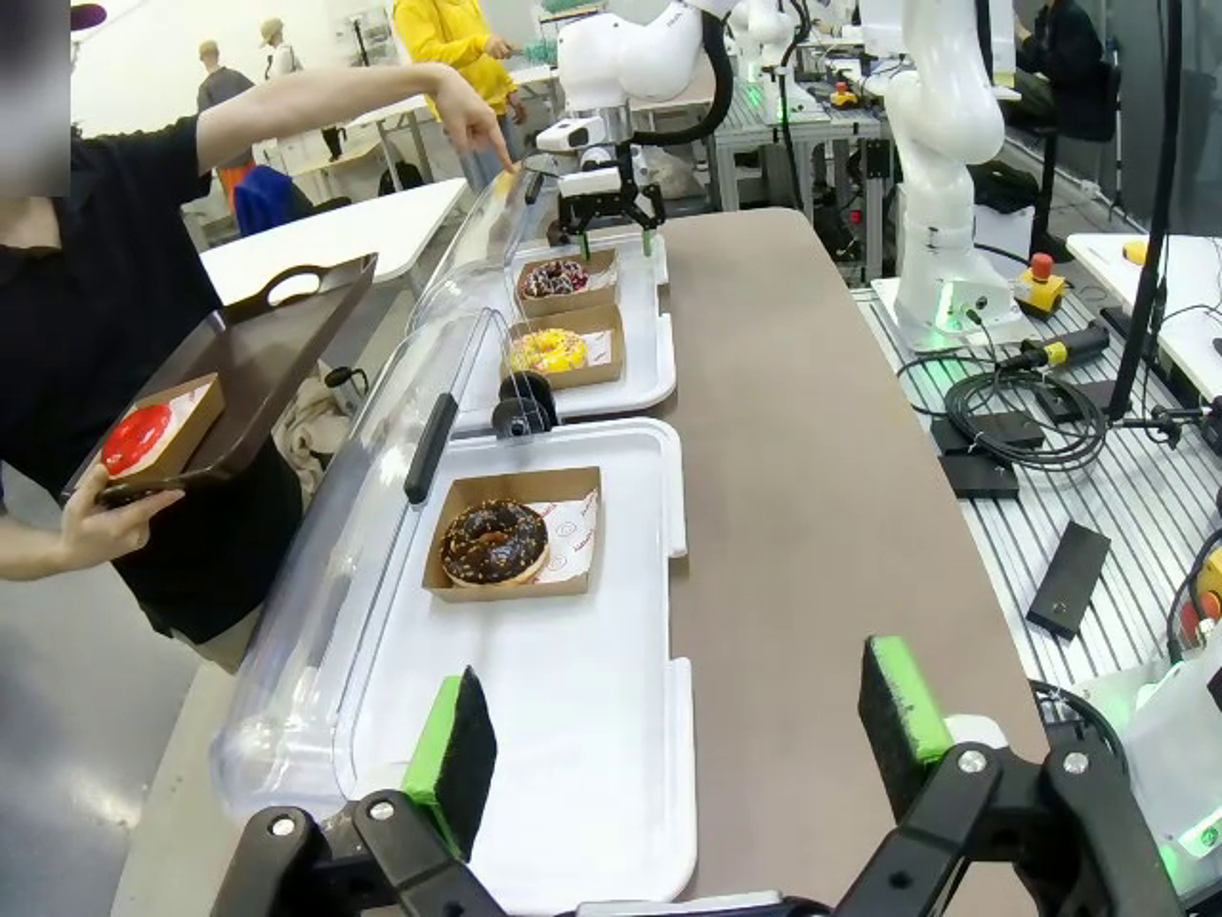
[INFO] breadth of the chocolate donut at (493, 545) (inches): 3.6
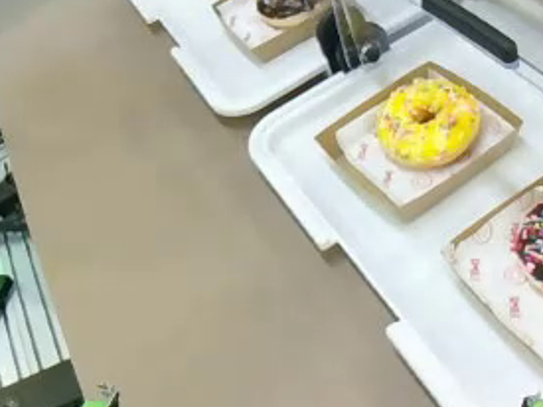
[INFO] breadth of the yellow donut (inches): 3.6
